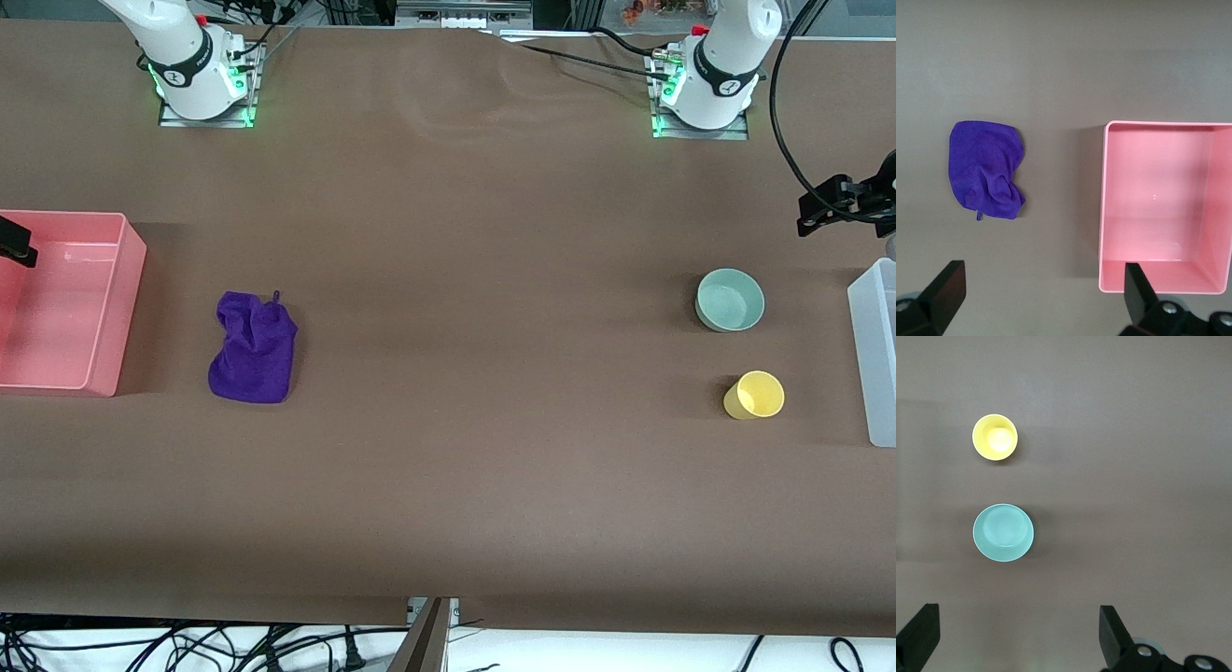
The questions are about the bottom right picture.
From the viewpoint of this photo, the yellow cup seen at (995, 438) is 54.0 centimeters away.
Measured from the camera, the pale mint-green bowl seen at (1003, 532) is 58.7 centimeters away.
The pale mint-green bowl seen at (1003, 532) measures 12.6 centimeters across.
